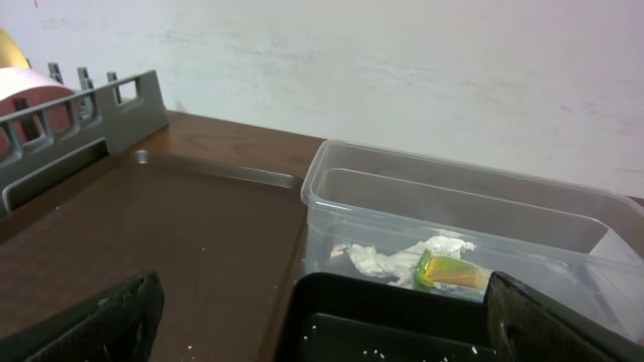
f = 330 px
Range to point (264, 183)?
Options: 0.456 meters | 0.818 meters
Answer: 0.456 meters
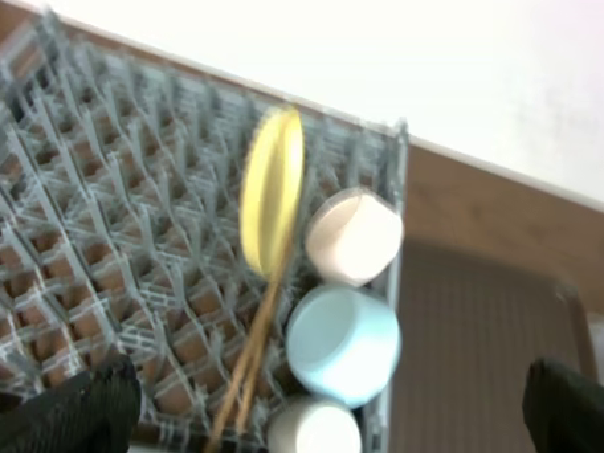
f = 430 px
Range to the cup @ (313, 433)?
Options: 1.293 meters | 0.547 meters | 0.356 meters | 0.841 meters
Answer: 0.356 meters
